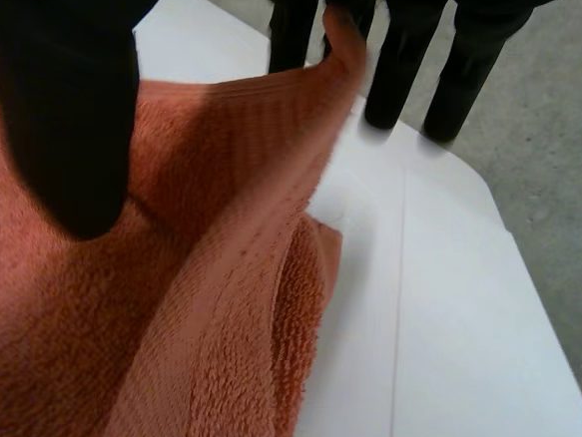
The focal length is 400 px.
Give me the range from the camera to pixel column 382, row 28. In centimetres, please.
49.1 centimetres
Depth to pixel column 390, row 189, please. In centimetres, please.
32.3 centimetres
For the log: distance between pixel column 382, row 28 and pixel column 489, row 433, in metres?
0.461 metres
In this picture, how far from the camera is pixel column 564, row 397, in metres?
0.223 metres
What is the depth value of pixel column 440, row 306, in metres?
0.229 metres
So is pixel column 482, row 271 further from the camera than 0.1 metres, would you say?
yes
